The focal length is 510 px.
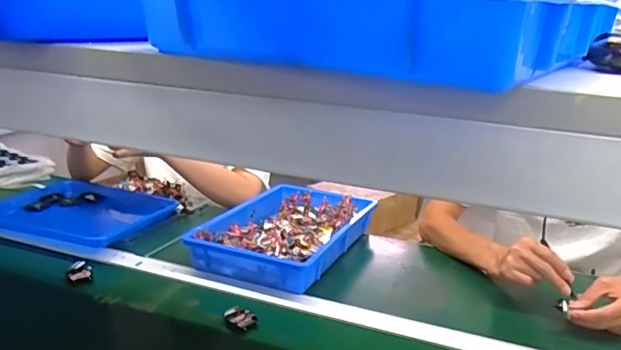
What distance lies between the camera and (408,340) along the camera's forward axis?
2.202 ft

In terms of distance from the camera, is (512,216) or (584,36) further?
(512,216)

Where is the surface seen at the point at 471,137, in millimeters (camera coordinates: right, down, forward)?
(73, -17, 227)

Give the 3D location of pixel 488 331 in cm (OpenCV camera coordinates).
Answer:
(29.2, 25.6, 80.4)

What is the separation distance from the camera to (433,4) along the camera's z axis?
0.187m

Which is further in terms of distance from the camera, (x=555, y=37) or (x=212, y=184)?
(x=212, y=184)

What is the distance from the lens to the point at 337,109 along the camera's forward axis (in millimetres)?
245

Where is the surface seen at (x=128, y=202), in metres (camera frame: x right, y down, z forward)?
(-0.395, 0.062, 1.155)

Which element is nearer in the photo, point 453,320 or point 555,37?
point 555,37

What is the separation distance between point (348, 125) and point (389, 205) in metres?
2.255

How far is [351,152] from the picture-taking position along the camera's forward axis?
0.826ft

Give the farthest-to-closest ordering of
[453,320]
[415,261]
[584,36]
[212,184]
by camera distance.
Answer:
[212,184] > [415,261] > [453,320] > [584,36]

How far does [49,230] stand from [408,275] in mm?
755

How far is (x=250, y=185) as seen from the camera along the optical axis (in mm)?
1118

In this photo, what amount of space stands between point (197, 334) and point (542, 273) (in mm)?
903

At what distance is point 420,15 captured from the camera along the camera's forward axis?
190mm

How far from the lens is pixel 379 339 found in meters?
0.688

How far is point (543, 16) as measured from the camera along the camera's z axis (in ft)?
0.660

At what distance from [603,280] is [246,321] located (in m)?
0.530

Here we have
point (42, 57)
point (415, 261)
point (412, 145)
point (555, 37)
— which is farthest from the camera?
point (415, 261)

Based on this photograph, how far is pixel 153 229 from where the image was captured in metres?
1.034

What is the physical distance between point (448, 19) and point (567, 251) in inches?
35.46

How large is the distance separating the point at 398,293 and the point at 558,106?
694mm
